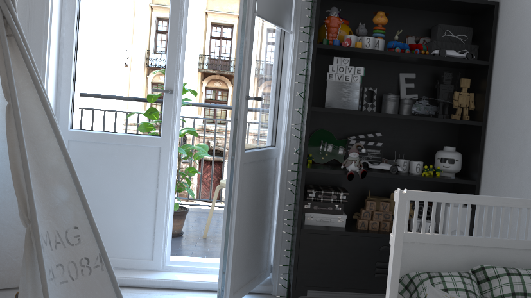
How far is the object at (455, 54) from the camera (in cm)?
290.7
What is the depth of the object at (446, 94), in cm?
304.8
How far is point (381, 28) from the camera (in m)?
2.865
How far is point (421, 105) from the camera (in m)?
2.932
